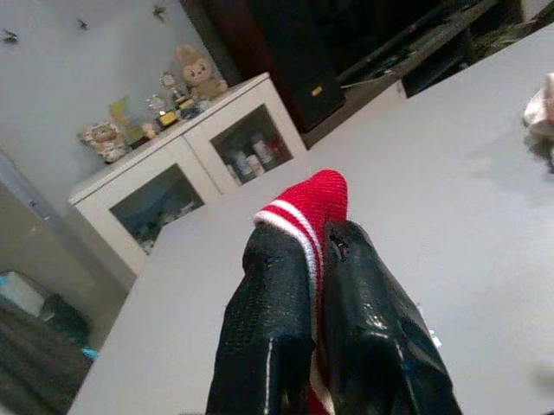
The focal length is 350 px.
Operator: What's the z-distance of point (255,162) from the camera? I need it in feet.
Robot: 4.4
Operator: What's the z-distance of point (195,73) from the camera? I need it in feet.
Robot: 4.7
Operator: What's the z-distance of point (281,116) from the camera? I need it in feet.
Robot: 4.3
